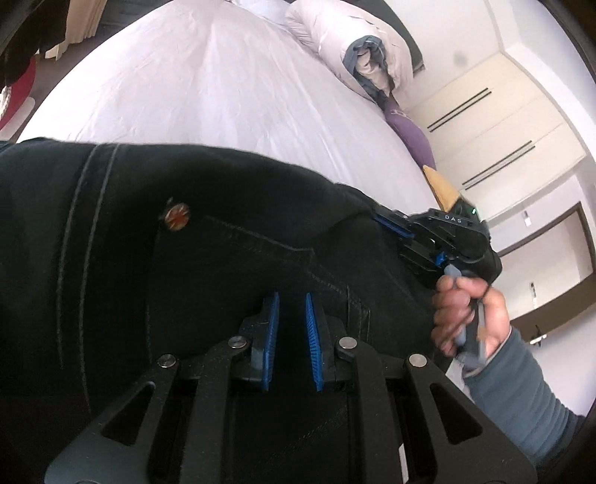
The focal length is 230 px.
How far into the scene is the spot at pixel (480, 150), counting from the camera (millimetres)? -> Maybe 2028 millimetres.
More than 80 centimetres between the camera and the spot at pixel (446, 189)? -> yes
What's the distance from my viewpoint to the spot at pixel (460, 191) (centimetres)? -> Around 225.7 centimetres.
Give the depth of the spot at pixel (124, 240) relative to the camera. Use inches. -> I'd estimate 3.2 inches.
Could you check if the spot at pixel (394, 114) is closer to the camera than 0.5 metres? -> no
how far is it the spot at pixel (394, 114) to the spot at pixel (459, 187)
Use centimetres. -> About 177.9 centimetres apart.
